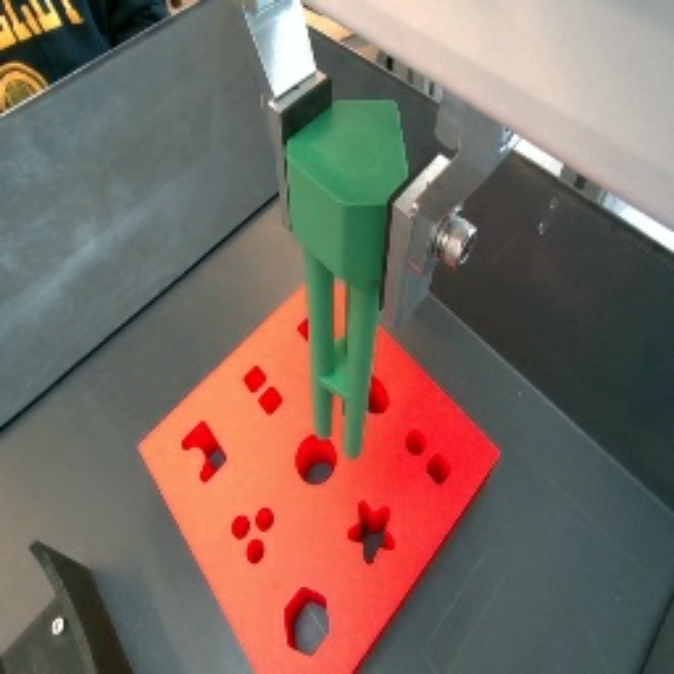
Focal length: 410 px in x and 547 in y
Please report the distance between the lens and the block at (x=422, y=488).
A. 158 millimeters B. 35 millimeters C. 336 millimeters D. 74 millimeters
C
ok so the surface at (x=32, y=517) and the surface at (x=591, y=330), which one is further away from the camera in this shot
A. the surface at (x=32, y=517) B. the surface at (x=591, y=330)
A
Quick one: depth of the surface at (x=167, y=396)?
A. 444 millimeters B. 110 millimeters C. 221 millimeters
A
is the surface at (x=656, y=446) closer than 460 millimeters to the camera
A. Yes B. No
A
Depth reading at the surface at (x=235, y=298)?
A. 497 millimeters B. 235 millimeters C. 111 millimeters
A
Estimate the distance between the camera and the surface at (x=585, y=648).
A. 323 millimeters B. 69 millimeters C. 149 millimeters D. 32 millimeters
A
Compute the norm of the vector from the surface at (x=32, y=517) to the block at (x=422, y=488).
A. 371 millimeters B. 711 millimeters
A
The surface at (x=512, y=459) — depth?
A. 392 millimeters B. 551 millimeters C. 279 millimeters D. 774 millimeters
A
